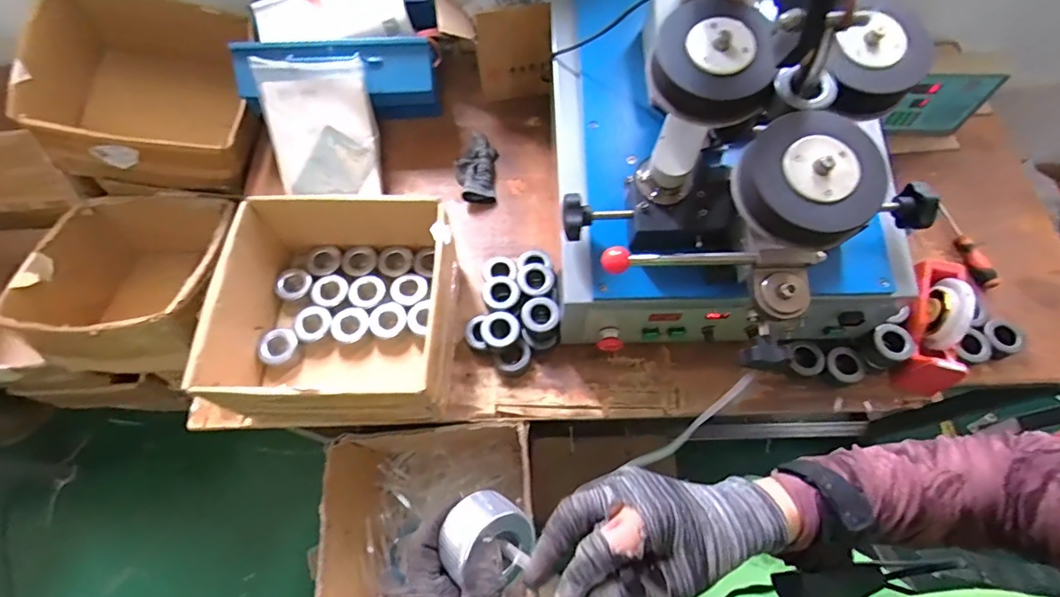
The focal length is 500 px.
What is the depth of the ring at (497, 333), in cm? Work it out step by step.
Endpoints: (480, 330), (521, 330)
Actual span ≈ 6.8 cm
Apparent span = 521 - 480 = 41 px
Distance from the camera = focal length × actual span / apparent span = 500 × 6.8 / 41 = 82.9 cm
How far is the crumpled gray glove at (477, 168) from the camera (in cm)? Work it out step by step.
Endpoints: (479, 133), (474, 204)
Actual span ≈ 14.3 cm
Apparent span = √((479 - 474)² + (204 - 133)²) = 71 px
Distance from the camera = focal length × actual span / apparent span = 500 × 14.3 / 71 = 100.7 cm
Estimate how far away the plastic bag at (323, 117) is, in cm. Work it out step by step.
Endpoints: (315, 61), (315, 194)
Actual span ≈ 24.6 cm
Apparent span = 194 - 61 = 133 px
Distance from the camera = focal length × actual span / apparent span = 500 × 24.6 / 133 = 92.5 cm
